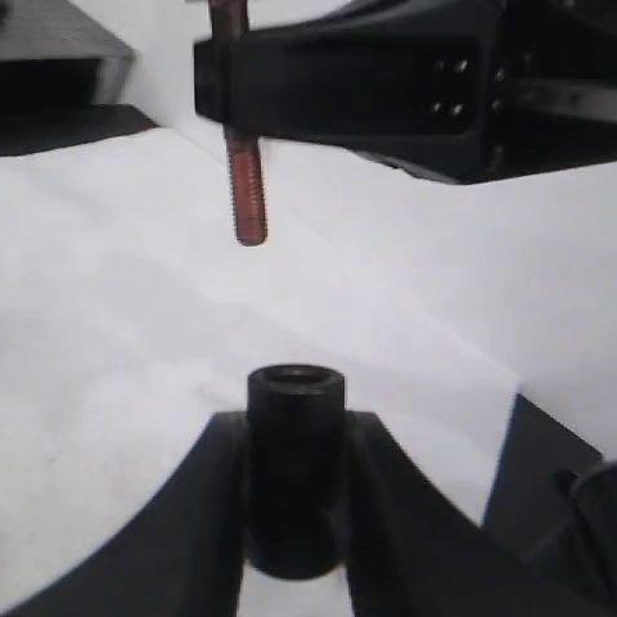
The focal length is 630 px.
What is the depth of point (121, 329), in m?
0.548
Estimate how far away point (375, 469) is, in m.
0.092
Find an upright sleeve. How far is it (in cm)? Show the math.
Location: (296, 477)
Edge pixels: (295, 580), (297, 365)
Apparent span = √((297 − 295)² + (580 − 365)²) = 215 px
Physical span ≈ 3.6 cm
Distance from the camera = focal length × physical span ÷ apparent span = 630 × 3.6 ÷ 215 = 10.5 cm
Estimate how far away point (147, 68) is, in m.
0.878
